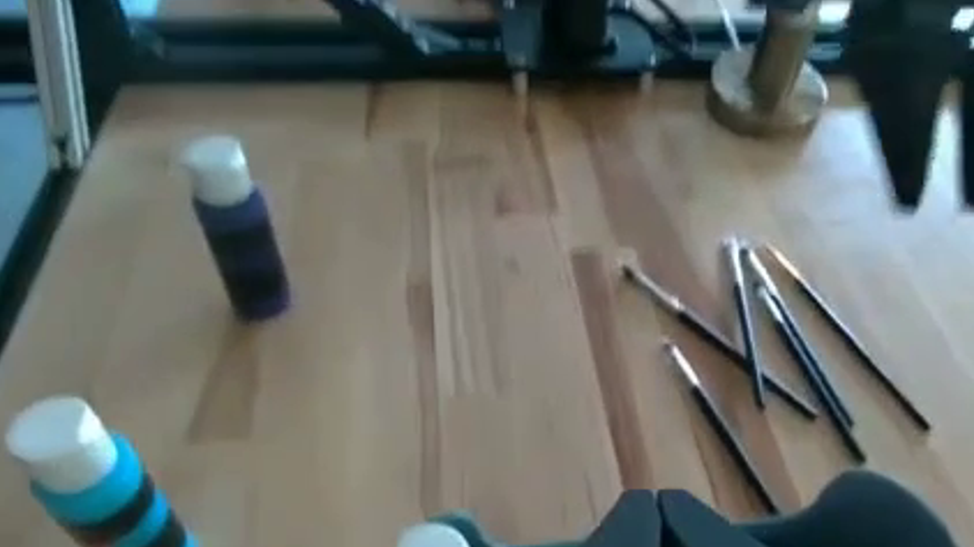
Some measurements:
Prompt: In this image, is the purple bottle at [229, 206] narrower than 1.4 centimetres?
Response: no

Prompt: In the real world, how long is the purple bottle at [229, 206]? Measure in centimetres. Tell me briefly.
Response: Roughly 10 centimetres.

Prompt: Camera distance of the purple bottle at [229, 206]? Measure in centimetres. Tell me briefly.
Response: 37 centimetres.

